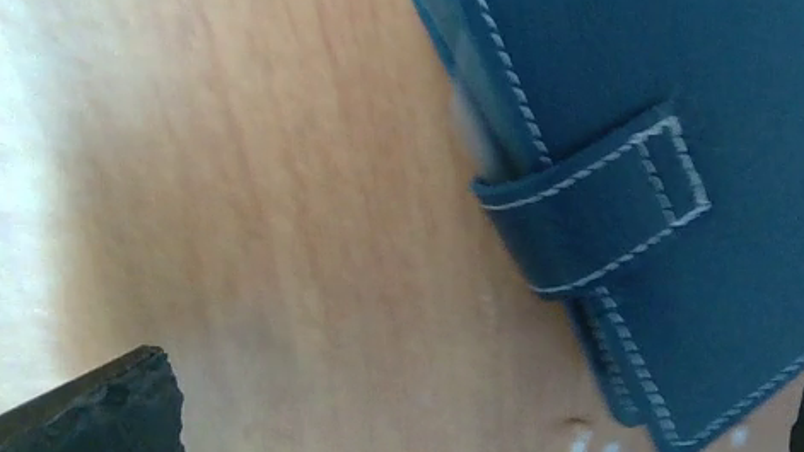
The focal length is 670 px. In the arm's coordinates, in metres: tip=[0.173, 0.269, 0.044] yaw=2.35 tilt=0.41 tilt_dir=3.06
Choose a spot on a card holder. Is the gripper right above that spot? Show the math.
Card holder: pixel (639, 9)
Spot straight below the gripper: (437, 292)
Offset right in the picture ≈ 0.028 m
Offset up in the picture ≈ 0.053 m
Picture right, in the arm's axes = (cos(yaw), sin(yaw)) = (cos(2.35), sin(2.35)) = (-0.703, 0.711)
Picture up, in the arm's axes = (-sin(yaw), cos(yaw)) = (-0.711, -0.703)
Move = offset right · picture right + offset up · picture up = 0.028 · (-0.703, 0.711) + 0.053 · (-0.711, -0.703) = (-0.057, -0.017) m
New position = tip + move = (0.173, 0.269) + (-0.057, -0.017) = (0.116, 0.252) m
Length of the move = √((-0.057)² + (-0.017)²) = 0.059 m
Lined up (within 0.02 m)? 0.059 ≥ 0.02, so no
